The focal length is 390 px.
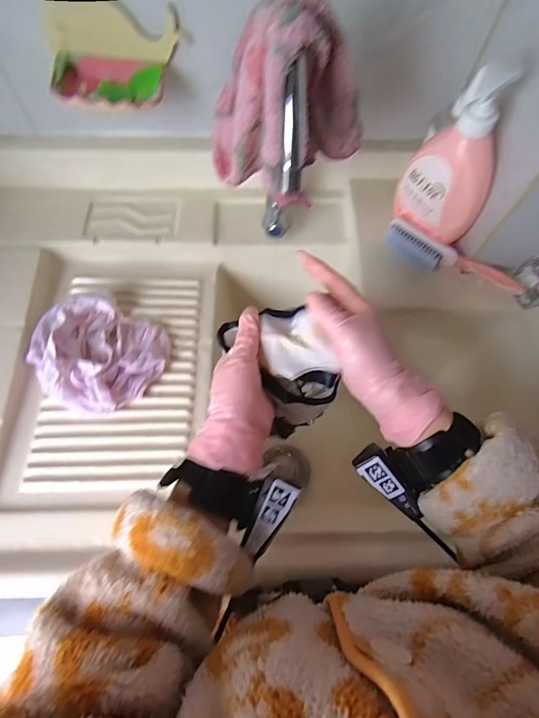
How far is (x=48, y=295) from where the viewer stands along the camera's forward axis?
0.53 metres

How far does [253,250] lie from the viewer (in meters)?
0.59

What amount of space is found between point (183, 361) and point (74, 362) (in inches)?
5.23

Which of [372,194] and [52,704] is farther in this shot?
[372,194]

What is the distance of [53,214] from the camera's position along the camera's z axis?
63.1cm

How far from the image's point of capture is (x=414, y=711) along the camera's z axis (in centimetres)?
13.8

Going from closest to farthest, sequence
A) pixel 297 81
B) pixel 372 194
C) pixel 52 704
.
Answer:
pixel 52 704, pixel 297 81, pixel 372 194

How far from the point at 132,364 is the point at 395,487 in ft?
1.10

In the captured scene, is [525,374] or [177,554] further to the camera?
[525,374]

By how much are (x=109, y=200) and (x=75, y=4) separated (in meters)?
0.22

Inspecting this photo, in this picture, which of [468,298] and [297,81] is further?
[468,298]

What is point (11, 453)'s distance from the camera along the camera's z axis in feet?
1.45

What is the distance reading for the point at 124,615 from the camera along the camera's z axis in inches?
9.89

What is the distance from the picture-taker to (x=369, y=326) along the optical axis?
1.062ft

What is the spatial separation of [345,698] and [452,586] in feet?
0.40

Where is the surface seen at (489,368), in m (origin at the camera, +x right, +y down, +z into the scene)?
(0.327, 0.016, 0.584)

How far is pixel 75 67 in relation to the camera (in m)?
0.48

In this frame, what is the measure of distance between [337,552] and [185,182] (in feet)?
1.86

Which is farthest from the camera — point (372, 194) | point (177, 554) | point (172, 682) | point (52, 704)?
point (372, 194)

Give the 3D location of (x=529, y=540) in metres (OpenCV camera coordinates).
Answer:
(0.189, 0.133, 0.278)

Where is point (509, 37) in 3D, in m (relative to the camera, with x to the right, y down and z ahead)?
(0.255, -0.340, 0.439)

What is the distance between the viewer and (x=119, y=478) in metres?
0.45

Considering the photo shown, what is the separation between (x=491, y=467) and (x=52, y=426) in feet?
1.53
